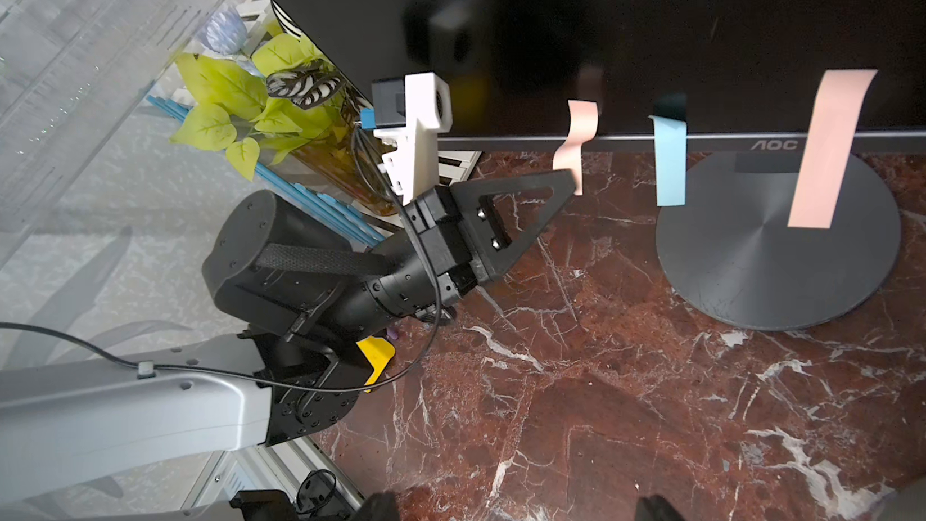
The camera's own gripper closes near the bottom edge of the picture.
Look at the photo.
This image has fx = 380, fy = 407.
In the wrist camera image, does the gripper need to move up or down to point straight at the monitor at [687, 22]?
up

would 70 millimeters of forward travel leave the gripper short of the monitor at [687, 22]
yes

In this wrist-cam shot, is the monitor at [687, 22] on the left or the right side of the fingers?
right

